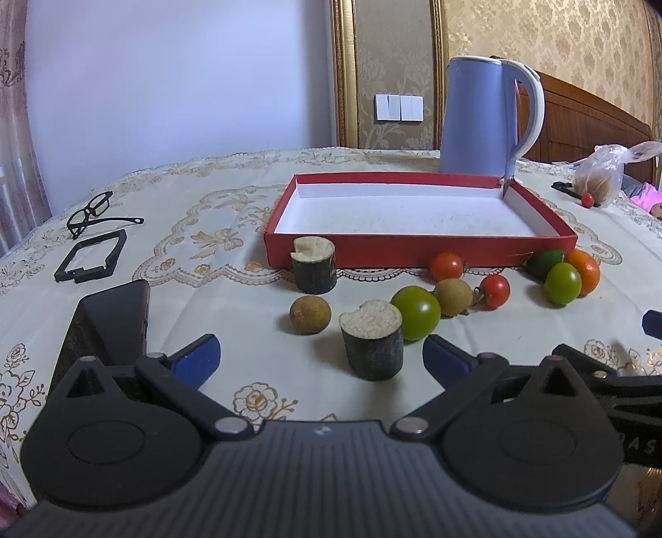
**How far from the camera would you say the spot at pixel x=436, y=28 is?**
77.1cm.

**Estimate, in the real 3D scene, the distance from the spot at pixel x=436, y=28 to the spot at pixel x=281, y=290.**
105.7cm.

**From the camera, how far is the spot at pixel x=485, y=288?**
20.3cm.

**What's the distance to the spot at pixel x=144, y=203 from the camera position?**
47.3cm.

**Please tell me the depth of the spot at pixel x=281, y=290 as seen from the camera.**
24.4cm.

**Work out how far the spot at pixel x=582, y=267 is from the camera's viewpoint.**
19.9cm.

